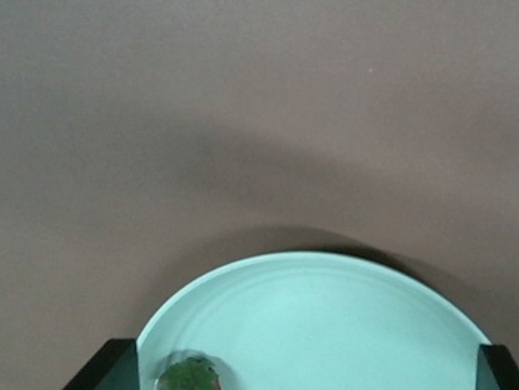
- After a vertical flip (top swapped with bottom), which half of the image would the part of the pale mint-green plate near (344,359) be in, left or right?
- right
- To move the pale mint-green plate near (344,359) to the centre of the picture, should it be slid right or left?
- left
